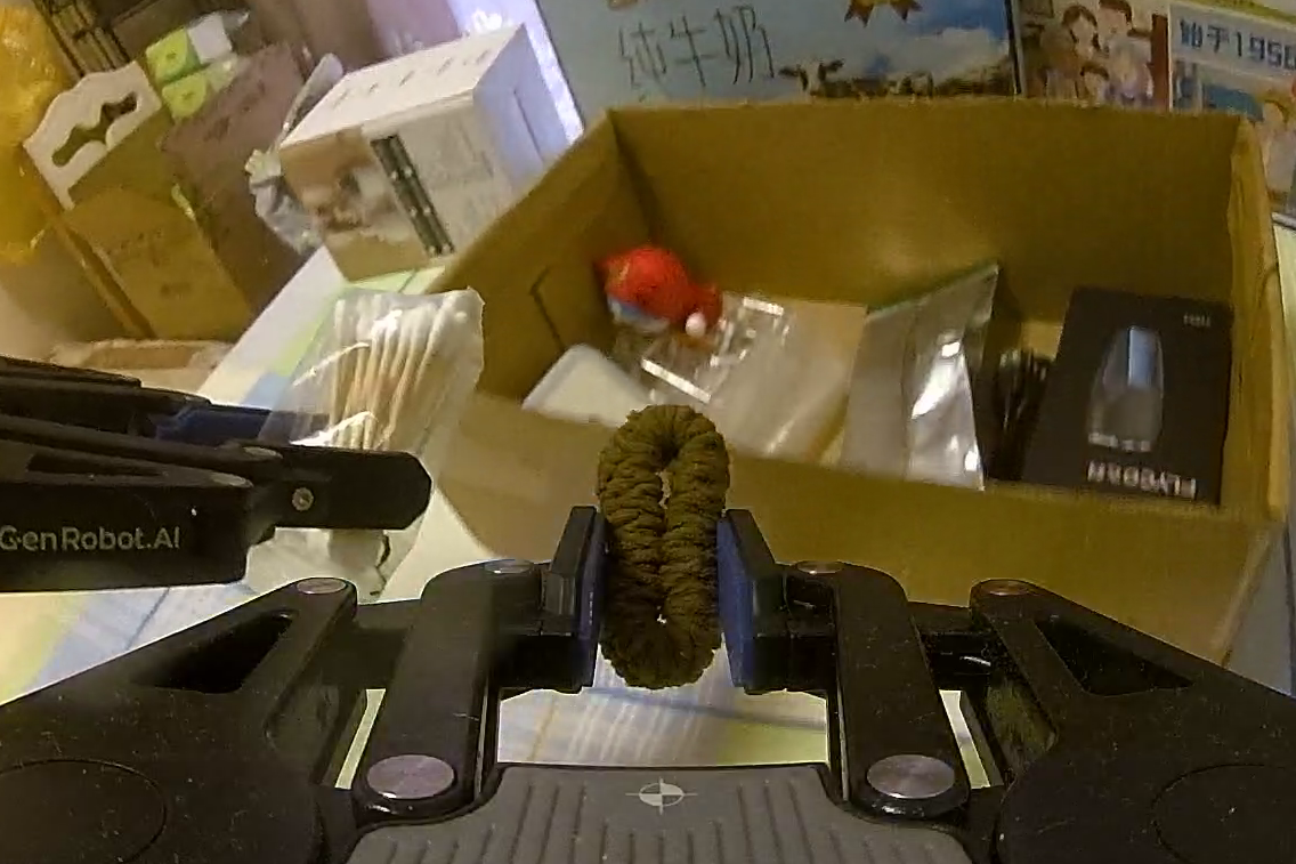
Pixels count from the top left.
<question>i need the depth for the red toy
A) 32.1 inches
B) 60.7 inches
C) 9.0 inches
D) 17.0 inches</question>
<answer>D) 17.0 inches</answer>
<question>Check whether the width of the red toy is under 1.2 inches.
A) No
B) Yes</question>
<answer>A) No</answer>
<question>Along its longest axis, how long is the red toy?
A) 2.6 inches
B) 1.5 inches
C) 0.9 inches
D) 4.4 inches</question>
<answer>A) 2.6 inches</answer>
